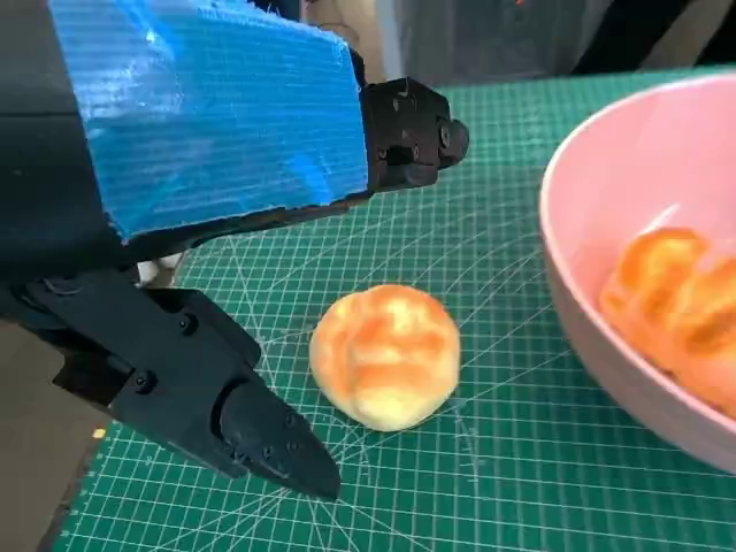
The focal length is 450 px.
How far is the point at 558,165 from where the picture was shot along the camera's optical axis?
216 mm

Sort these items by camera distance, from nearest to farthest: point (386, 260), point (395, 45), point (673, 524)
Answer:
1. point (673, 524)
2. point (386, 260)
3. point (395, 45)

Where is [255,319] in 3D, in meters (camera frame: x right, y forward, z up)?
(-0.073, 0.297, -0.027)

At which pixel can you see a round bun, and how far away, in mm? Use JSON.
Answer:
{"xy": [386, 357], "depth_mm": 208}

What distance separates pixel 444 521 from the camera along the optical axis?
0.211m

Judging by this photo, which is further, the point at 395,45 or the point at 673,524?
the point at 395,45

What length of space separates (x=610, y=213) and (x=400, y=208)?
140 mm

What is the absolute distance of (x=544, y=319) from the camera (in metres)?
0.265

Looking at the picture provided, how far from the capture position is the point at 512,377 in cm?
24.7

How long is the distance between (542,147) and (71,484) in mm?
388

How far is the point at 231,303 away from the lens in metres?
0.309

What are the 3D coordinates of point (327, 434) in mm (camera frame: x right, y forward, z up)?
(-21, 246, -85)

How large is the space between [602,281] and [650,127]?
8.6 cm

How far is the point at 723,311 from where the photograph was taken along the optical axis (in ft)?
0.607

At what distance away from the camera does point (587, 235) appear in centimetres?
25.2

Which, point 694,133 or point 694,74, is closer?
point 694,133

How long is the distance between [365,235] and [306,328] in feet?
0.272

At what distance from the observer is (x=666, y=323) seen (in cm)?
20.1
